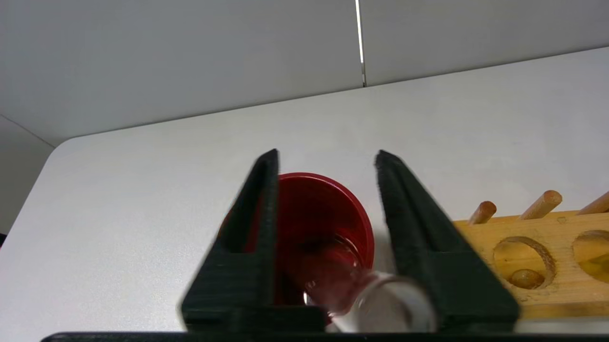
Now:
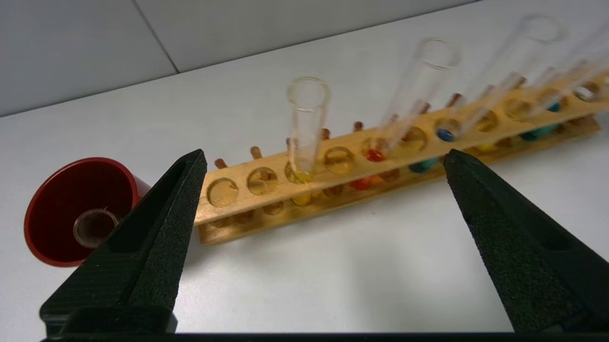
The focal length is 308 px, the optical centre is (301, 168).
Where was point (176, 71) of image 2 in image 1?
[363, 84]
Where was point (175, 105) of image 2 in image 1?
[360, 122]
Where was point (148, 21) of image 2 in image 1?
[360, 16]
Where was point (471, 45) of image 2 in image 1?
out of view
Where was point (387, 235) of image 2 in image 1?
out of view
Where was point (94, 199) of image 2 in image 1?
[280, 227]
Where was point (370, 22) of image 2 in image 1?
out of view
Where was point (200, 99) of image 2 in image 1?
[392, 118]
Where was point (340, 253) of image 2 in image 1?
out of view
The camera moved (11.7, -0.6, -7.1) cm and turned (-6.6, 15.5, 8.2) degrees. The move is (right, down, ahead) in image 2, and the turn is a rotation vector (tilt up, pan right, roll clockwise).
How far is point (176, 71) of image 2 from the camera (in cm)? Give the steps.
Same point in image 1: (363, 84)
Lens distortion: small
With the camera's turn undone = (363, 84) rotated by (6.6, -15.5, -8.2) degrees = (264, 43)
Parallax in x = 264 - 176 = 88 px
Pixels from centre = 264 - 301 = -37 px
Depth = (focal length * move right - pixels from centre * move ahead) / parallax = (308 * 11.7 - (-37) * (-7.1)) / 88 = (3603.6 - 262.7) / 88 = 3340.9 / 88 = 38.0 cm
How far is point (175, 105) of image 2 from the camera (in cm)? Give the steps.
Same point in image 1: (360, 122)
Lens distortion: small
With the camera's turn undone = (360, 122) rotated by (6.6, -15.5, -8.2) degrees = (267, 84)
Parallax in x = 267 - 175 = 92 px
Pixels from centre = 267 - 301 = -34 px
Depth = (focal length * move right - pixels from centre * move ahead) / parallax = (308 * 11.7 - (-34) * (-7.1)) / 92 = (3603.6 - 241.4) / 92 = 3362.2 / 92 = 36.5 cm
